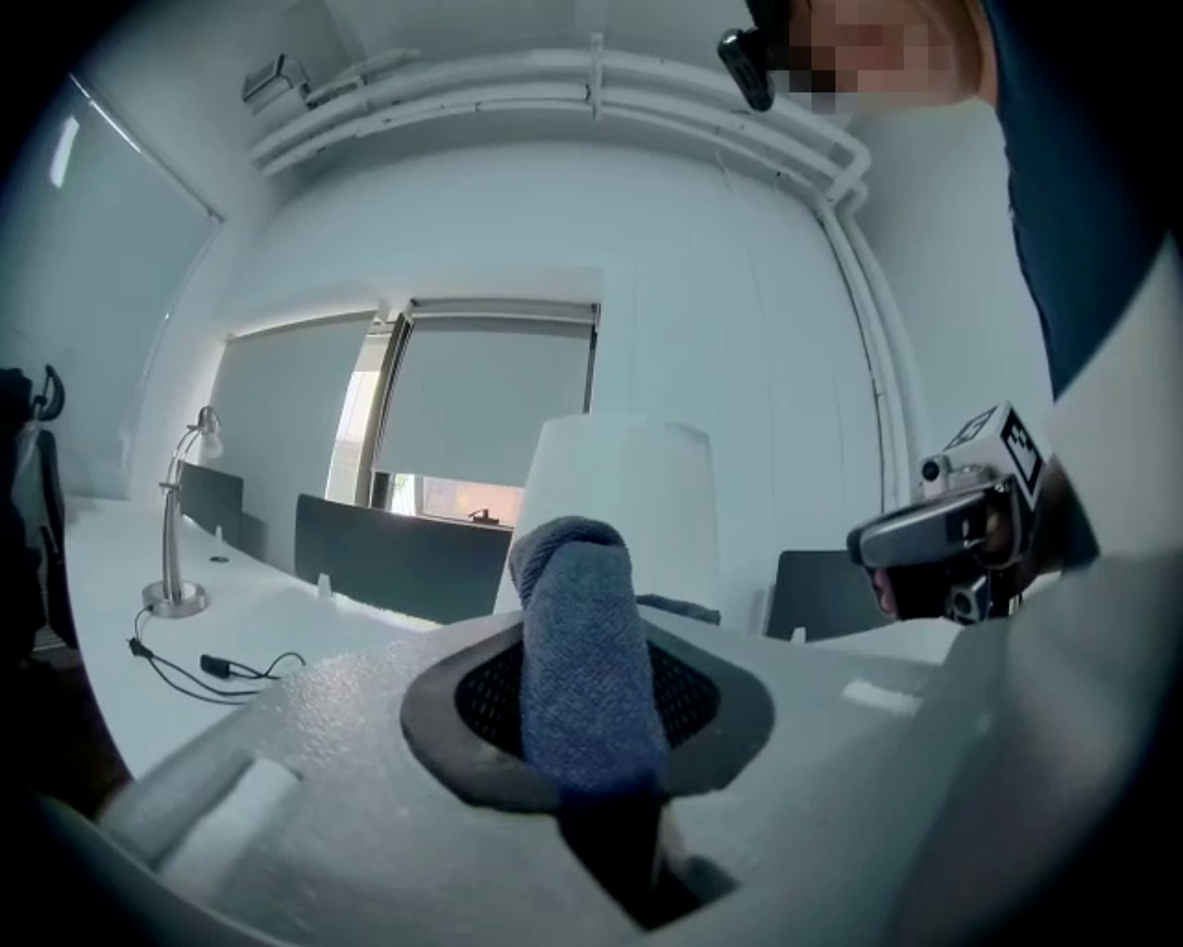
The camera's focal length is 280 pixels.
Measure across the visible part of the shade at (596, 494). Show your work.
Physical size ≈ 10.7 cm
Opposite edges: (529, 481), (713, 519)
Apparent size = √((713 − 529)² + (519 − 481)²) = 188 px
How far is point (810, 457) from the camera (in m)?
0.719
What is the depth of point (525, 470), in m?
0.853
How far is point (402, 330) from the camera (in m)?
0.910
